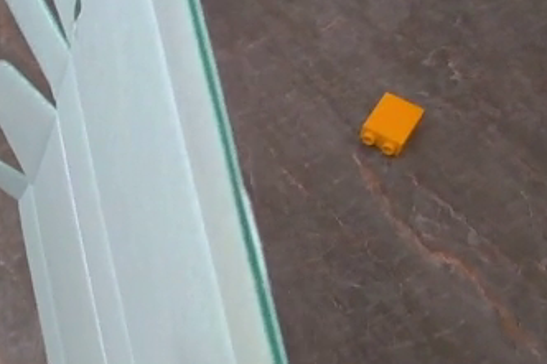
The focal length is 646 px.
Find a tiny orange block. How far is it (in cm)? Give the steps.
Location: (393, 120)
Endpoints: (377, 151), (403, 99)
Size in the image = √((403 - 377)² + (151 - 99)²) = 58 px
Actual size ≈ 4.4 cm
Distance from the camera = focal length × actual size / size in the image = 646 × 4.4 / 58 = 49.0 cm
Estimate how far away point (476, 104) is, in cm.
49.7
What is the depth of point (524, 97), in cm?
49.8
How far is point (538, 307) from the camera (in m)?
0.42
